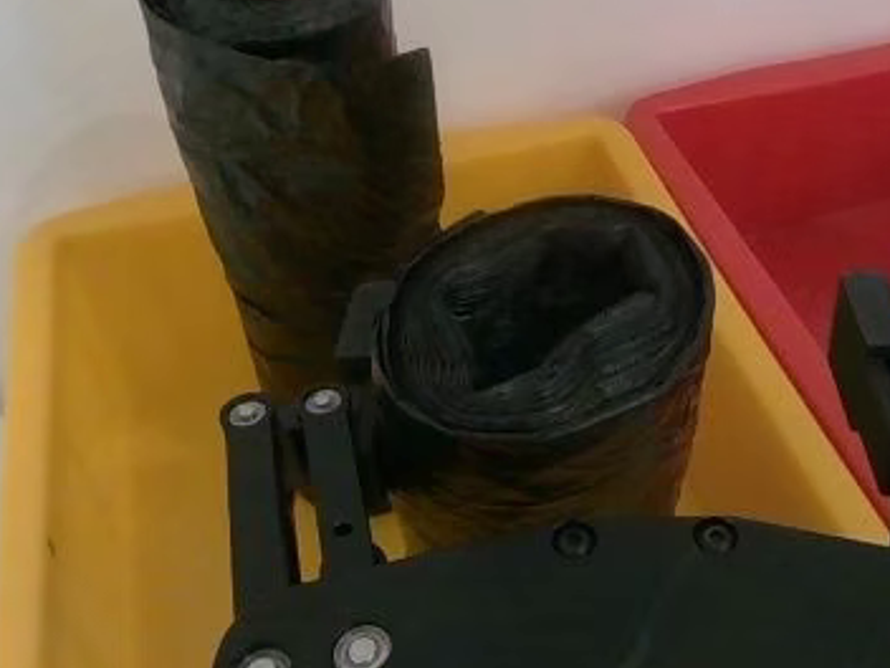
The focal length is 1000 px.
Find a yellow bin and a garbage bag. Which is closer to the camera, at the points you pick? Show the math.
Yellow bin: at (125, 347), depth ~ 28.5 cm
Garbage bag: at (299, 112), depth ~ 19.0 cm
Comparison: 19.0 < 28.5
Closer to the camera: garbage bag
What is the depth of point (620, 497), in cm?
14.7
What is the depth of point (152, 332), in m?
0.285
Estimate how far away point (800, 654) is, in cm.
10.2
